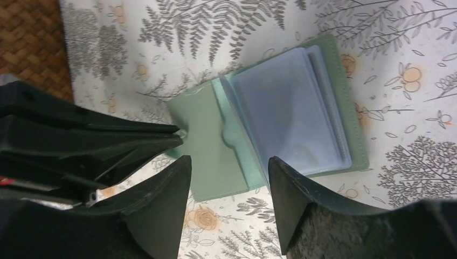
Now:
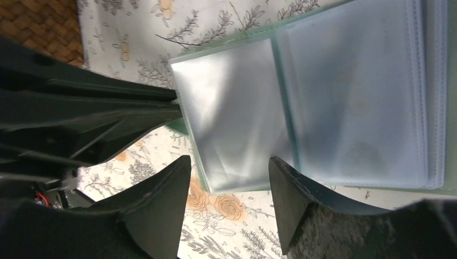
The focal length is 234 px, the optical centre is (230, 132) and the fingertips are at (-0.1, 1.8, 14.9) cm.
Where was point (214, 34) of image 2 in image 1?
[179, 89]
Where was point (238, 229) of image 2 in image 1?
[215, 237]
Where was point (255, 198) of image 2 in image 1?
[224, 207]
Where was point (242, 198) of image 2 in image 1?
[215, 209]
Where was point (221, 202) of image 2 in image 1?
[199, 216]
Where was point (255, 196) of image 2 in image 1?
[224, 204]
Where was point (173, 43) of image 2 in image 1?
[150, 97]
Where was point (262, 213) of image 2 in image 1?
[232, 218]
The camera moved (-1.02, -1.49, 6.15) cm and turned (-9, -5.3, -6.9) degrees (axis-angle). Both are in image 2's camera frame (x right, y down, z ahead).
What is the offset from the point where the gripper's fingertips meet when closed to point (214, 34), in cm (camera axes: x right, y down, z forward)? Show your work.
In image 1: (179, 89)
Lens distortion: small
With the camera's turn undone = (179, 89) rotated by (9, 5.3, 6.9) degrees = (207, 46)
Disparity in y = 46 - 34 = 12 px
Pixels from centre = 46 - 132 = -86 px
Depth = (focal length * move down - pixels from centre * move ahead) / disparity = (234 * (-1.49) - (-86) * 6.15) / 12 = (-348.66 - (-528.9)) / 12 = 180.24 / 12 = 15.0 cm
Right of the camera = (x - centre x) * depth / focal length = (214 - 230) * 15.0 / 234 = -1.0 cm
Down from the camera = (y - centre y) * depth / focal length = (34 - 132) * 15.0 / 234 = -6.3 cm
Offset = (right, down, depth) - fingertips = (-1.0, -6.3, 15.0) - (-0.1, 1.8, 14.9) = (-0.9, -8.1, 0.1) cm
If I closed now, would that point be between the fingertips? no
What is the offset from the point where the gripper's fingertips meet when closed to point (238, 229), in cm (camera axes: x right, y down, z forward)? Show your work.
In image 1: (215, 237)
Lens distortion: small
With the camera's turn undone = (215, 237) rotated by (9, 5.3, 6.9) degrees = (227, 194)
Disparity in y = 194 - 229 = -35 px
Pixels from centre = 194 - 132 = 62 px
Depth = (focal length * move down - pixels from centre * move ahead) / disparity = (234 * (-1.49) - 62 * 6.15) / (-35) = (-348.66 - 381.3) / (-35) = -729.96 / (-35) = 20.9 cm
Right of the camera = (x - centre x) * depth / focal length = (238 - 230) * 20.9 / 234 = 0.7 cm
Down from the camera = (y - centre y) * depth / focal length = (229 - 132) * 20.9 / 234 = 8.7 cm
Offset = (right, down, depth) - fingertips = (0.7, 8.7, 20.9) - (-0.1, 1.8, 14.9) = (0.8, 6.9, 6.0) cm
If I closed now, would that point be between the fingertips? no
